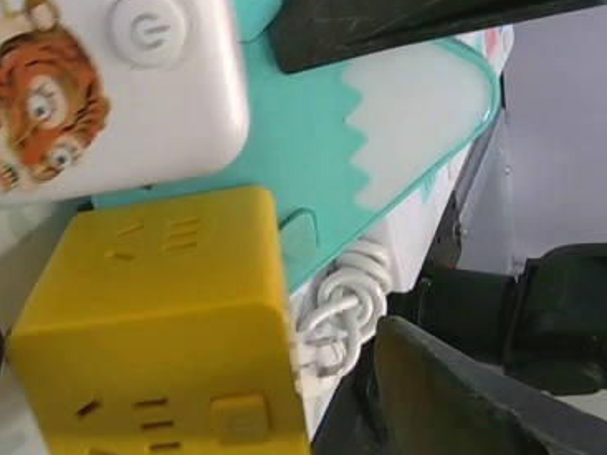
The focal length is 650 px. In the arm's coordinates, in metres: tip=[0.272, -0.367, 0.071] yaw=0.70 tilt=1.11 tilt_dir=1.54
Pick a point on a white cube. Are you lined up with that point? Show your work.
White cube: pixel (52, 19)
Spot straight below the gripper: (185, 328)
Gap right in the picture ~ -0.044 m
Gap up in the picture ~ 0.062 m
Picture right, in the arm's axes = (cos(yaw), sin(yaw)) = (cos(0.70), sin(0.70)) = (0.765, 0.644)
Picture up, in the arm's axes = (-sin(yaw), cos(yaw)) = (-0.644, 0.765)
Move = gap right * picture right + gap up * picture up = -0.044 * (0.765, 0.644) + 0.062 * (-0.644, 0.765) = (-0.074, 0.019) m
Goal = tip + move = (0.272, -0.367) + (-0.074, 0.019) = (0.198, -0.348) m
Length of the move = sqrt((-0.074)**2 + 0.019**2) = 0.076 m
Lined up (within 0.02 m)? 0.076 >= 0.02, so no
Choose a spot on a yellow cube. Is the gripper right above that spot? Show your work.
Yellow cube: pixel (171, 348)
Spot straight below the gripper: (185, 328)
Gap right in the picture ~ -0.016 m
Gap up in the picture ~ 0.001 m
Picture right, in the arm's axes = (cos(yaw), sin(yaw)) = (cos(0.70), sin(0.70)) = (0.765, 0.644)
Picture up, in the arm's axes = (-sin(yaw), cos(yaw)) = (-0.644, 0.765)
Move = gap right * picture right + gap up * picture up = -0.016 * (0.765, 0.644) + 0.001 * (-0.644, 0.765) = (-0.013, -0.010) m
Goal = tip + move = (0.272, -0.367) + (-0.013, -0.010) = (0.259, -0.377) m
Length of the move = sqrt((-0.013)**2 + (-0.010)**2) = 0.016 m
Lined up (within 0.02 m)? 0.016 < 0.02, so yes
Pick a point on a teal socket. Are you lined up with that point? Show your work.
Teal socket: pixel (411, 143)
Spot straight below the gripper: (185, 328)
Gap right in the picture ~ 0.058 m
Gap up in the picture ~ 0.043 m
Picture right, in the arm's axes = (cos(yaw), sin(yaw)) = (cos(0.70), sin(0.70)) = (0.765, 0.644)
Picture up, in the arm's axes = (-sin(yaw), cos(yaw)) = (-0.644, 0.765)
Move = gap right * picture right + gap up * picture up = 0.058 * (0.765, 0.644) + 0.043 * (-0.644, 0.765) = (0.017, 0.070) m
Goal = tip + move = (0.272, -0.367) + (0.017, 0.070) = (0.289, -0.297) m
Length of the move = sqrt(0.017**2 + 0.070**2) = 0.072 m
Lined up (within 0.02 m)? 0.072 >= 0.02, so no
